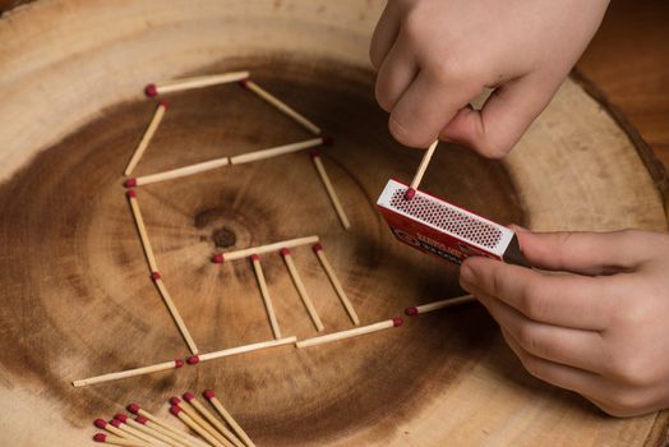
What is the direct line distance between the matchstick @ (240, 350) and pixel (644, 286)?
approximately 15.6 cm
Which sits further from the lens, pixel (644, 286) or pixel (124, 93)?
pixel (124, 93)
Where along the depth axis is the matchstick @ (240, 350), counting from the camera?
approximately 53.2 cm
